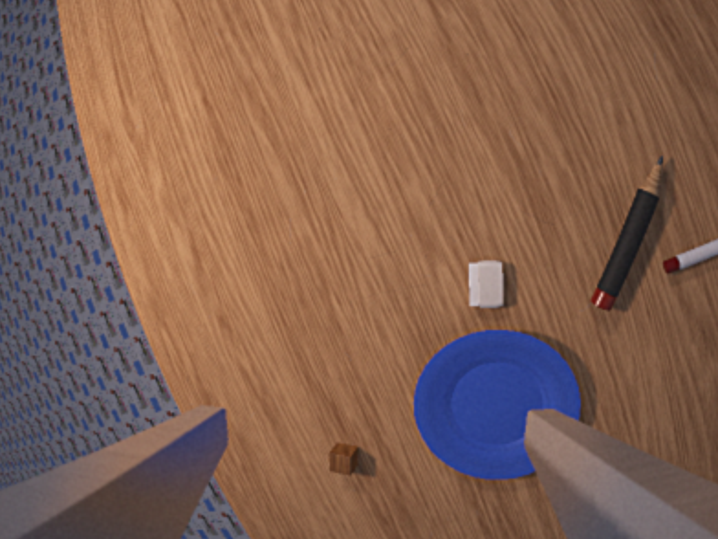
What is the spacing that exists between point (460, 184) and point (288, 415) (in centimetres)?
27.9

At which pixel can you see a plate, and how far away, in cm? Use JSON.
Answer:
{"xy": [489, 400], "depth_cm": 36.2}

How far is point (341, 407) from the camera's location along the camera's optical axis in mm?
416

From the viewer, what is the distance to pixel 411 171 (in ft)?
1.18

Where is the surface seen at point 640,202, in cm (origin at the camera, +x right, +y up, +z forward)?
(20.7, 4.9, 28.6)

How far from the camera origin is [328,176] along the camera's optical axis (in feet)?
1.26

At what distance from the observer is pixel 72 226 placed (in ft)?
5.17

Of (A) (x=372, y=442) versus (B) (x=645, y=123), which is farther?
(A) (x=372, y=442)

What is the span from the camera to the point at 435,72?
339 millimetres

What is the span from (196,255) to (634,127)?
0.42 metres

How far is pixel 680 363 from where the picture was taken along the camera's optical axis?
0.998 ft

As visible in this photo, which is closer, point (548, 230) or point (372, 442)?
point (548, 230)

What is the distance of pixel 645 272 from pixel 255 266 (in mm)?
344

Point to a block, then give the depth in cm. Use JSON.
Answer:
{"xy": [343, 459], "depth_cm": 39.9}

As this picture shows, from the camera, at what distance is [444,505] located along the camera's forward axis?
0.40m

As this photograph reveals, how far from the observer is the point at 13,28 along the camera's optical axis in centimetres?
163.1

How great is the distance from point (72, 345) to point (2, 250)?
742 mm

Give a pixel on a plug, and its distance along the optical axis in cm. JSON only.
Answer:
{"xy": [486, 285], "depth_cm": 34.2}

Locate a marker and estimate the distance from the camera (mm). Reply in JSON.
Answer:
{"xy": [629, 241], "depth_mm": 292}

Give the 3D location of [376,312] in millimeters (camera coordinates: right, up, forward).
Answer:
(15, -37, 388)
